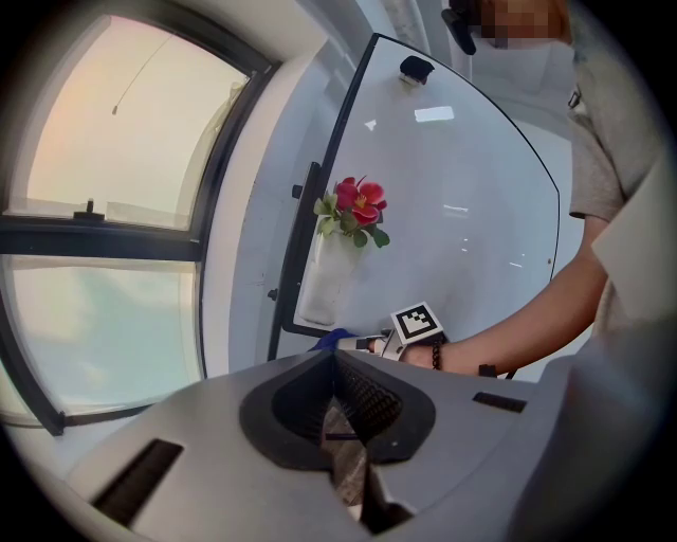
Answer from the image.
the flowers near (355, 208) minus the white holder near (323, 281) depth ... -5.3 centimeters
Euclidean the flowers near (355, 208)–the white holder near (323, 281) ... 11.5 centimeters
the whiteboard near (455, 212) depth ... 31.2 centimeters
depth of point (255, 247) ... 40.1 centimeters
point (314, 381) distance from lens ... 8.1 centimeters
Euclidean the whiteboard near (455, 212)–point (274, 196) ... 46.2 centimeters
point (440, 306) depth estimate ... 35.1 centimeters
